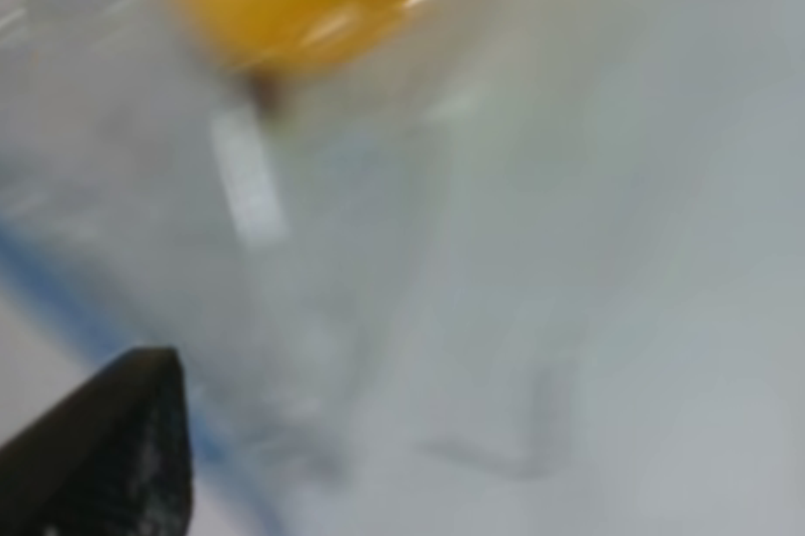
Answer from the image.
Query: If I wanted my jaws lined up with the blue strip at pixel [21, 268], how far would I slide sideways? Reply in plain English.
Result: For the blue strip at pixel [21, 268]: 6.2 inches to the left.
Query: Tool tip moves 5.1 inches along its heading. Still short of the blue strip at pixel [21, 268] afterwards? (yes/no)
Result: Yes
